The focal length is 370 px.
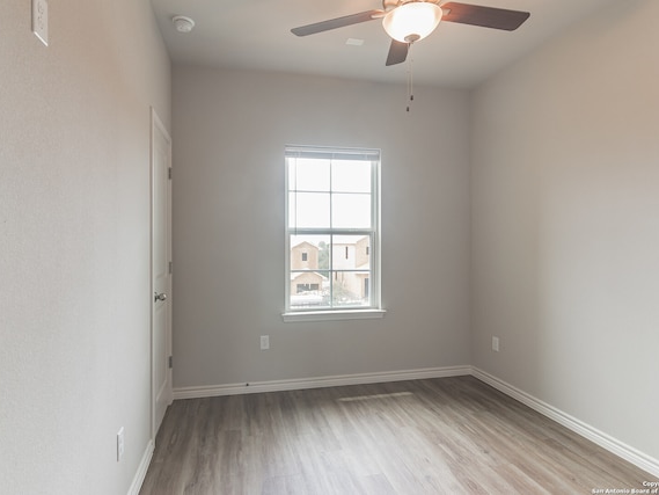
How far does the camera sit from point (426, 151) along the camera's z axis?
361 centimetres

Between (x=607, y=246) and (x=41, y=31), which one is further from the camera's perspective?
(x=607, y=246)

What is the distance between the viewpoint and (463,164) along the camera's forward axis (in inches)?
146

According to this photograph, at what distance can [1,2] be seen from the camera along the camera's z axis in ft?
2.68

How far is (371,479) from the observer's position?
206 centimetres

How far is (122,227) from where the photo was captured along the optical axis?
172 cm

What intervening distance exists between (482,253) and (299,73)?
2.39 m

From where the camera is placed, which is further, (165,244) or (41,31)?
(165,244)

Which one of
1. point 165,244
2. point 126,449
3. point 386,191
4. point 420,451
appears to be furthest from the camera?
point 386,191

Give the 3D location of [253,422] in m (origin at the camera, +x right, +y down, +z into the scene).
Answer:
(-0.56, 1.28, 2.68)

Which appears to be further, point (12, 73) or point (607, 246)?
point (607, 246)

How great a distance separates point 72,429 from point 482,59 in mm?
3571

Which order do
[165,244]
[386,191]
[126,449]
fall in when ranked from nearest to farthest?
[126,449], [165,244], [386,191]

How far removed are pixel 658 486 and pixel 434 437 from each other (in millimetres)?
1170

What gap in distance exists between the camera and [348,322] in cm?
343

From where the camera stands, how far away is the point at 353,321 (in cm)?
344

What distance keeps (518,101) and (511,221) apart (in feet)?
3.31

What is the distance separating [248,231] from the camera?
318 centimetres

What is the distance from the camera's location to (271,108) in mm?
3229

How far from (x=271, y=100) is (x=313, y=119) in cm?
40

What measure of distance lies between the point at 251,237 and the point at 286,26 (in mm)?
1630

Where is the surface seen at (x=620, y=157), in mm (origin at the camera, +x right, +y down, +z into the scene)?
(1812, -564, 2332)

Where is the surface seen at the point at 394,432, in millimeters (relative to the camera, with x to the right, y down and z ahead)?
(449, 1290, 2562)
